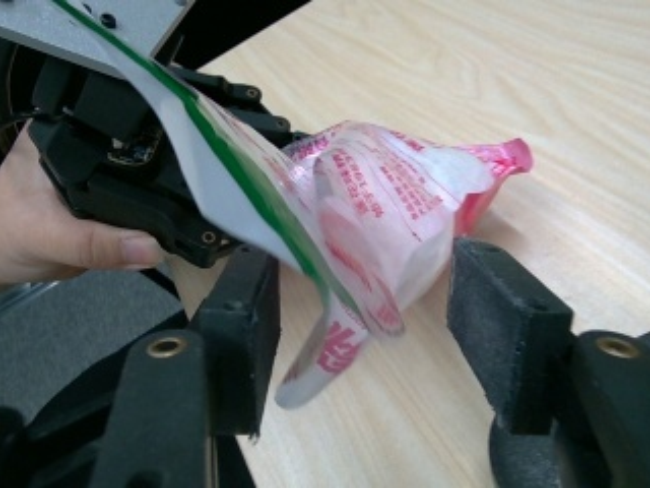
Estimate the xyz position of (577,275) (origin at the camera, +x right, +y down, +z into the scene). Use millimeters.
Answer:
(120, 15, 207)

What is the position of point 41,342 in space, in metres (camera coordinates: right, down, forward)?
(-0.693, 0.241, 1.078)

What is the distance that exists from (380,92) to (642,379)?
299 mm

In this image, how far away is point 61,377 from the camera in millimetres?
998

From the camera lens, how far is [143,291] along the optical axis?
1079 millimetres

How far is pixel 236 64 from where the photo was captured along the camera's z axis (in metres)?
0.42

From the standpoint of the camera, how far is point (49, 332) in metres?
1.09

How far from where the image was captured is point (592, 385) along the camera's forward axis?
6.1 cm

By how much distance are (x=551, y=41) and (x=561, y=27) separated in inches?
0.66

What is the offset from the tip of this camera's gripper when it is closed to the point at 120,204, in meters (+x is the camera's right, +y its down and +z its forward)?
(-0.088, -0.022, 0.057)

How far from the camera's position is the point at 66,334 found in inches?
42.08

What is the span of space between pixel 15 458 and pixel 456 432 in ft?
0.56

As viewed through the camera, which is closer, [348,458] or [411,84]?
[348,458]

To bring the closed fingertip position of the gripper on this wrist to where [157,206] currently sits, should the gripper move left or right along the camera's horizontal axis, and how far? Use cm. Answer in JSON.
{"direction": "left", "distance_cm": 7.4}

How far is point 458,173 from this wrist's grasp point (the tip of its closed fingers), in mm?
89

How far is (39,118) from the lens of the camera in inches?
6.67

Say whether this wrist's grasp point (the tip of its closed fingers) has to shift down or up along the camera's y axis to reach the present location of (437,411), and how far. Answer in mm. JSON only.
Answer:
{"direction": "down", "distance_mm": 67}

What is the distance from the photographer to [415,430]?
19.3 cm

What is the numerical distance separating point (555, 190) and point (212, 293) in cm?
22.0

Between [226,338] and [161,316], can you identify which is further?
[161,316]

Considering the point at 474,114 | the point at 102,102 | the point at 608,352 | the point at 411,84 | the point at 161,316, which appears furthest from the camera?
the point at 161,316

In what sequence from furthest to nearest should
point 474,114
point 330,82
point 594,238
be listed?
point 330,82, point 474,114, point 594,238

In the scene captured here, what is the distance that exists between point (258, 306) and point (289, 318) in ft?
0.56

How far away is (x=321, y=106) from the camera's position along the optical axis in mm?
342

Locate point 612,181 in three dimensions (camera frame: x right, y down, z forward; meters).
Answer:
(0.151, -0.033, 0.230)

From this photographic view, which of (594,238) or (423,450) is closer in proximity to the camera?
(423,450)
